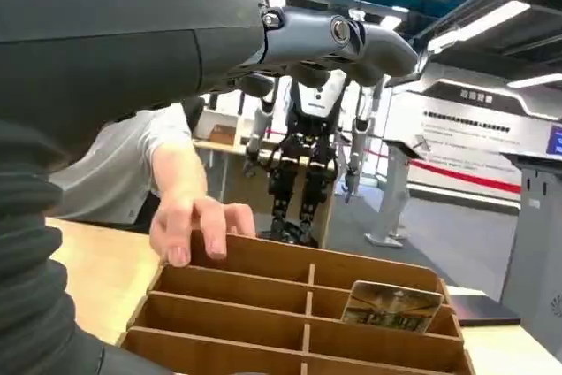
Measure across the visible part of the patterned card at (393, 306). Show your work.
Actual size ≈ 5.6 cm
Edges: (347, 300), (436, 312)
Size in the image = √((436 − 347)² + (312 − 300)²) = 90 px
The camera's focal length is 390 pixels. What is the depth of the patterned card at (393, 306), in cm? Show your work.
Distance = focal length × actual size / size in the image = 390 × 5.6 / 90 = 24.3 cm
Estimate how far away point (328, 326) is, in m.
0.233
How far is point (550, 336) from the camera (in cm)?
133.1
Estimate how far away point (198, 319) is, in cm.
23.0
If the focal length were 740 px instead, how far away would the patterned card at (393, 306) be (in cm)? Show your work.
Distance = focal length × actual size / size in the image = 740 × 5.6 / 90 = 46.0 cm
